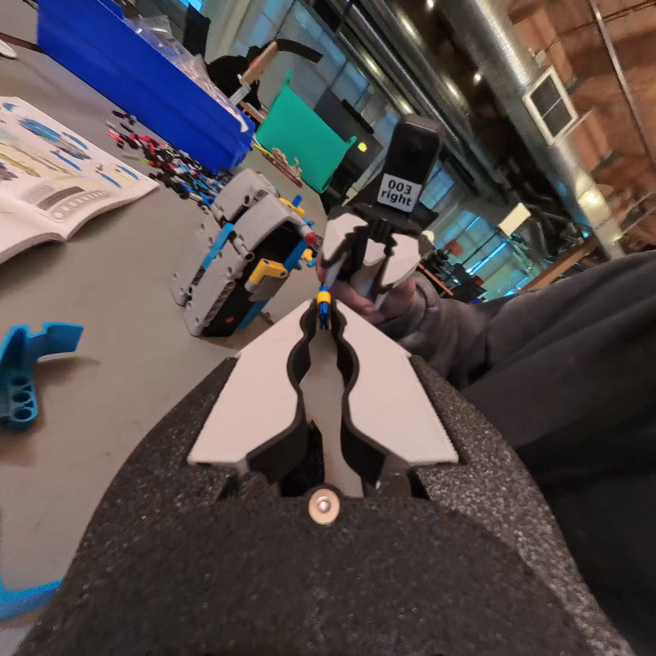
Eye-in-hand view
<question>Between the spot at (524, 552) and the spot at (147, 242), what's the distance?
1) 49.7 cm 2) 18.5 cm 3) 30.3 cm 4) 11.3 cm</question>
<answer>3</answer>
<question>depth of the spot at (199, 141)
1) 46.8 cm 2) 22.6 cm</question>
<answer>1</answer>
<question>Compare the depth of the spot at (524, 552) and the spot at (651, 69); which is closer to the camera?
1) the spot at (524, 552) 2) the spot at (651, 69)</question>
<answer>1</answer>
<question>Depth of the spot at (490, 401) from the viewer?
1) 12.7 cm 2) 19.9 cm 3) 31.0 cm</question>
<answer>3</answer>
